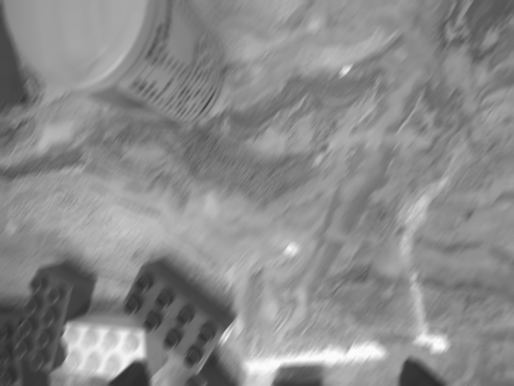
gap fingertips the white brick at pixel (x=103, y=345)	13.2 centimeters.
